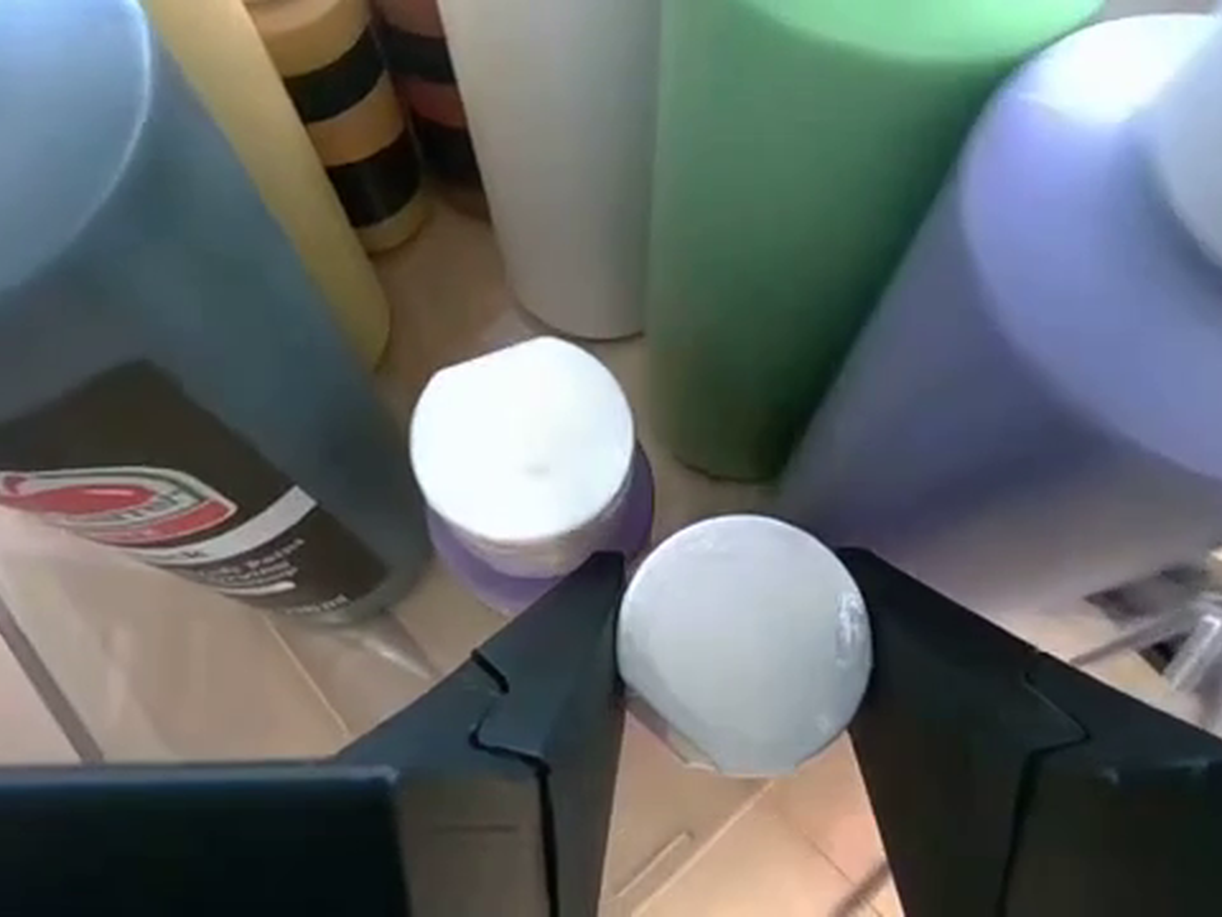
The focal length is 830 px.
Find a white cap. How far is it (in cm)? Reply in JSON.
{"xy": [742, 640], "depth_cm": 8.6}
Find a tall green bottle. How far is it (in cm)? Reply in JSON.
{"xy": [821, 90], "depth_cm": 8.8}
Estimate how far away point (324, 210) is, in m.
0.171
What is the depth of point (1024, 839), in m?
0.062
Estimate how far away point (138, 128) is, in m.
0.071
